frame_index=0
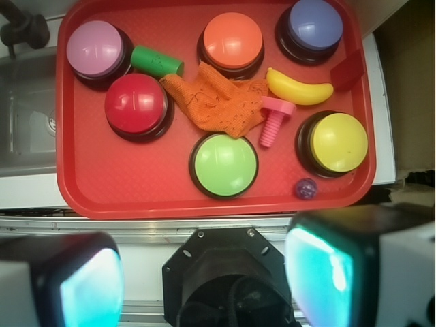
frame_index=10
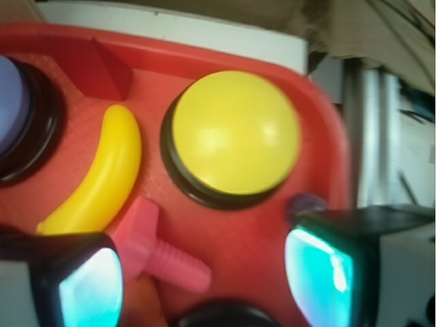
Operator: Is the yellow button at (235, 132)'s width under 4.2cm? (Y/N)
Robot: N
